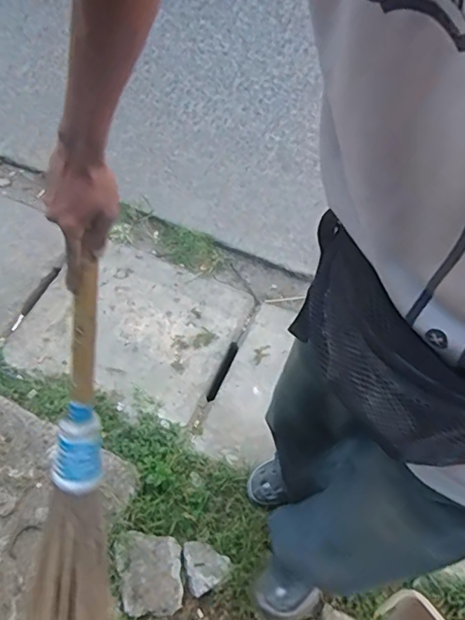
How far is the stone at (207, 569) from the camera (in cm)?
112.7
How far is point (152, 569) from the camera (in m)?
1.091
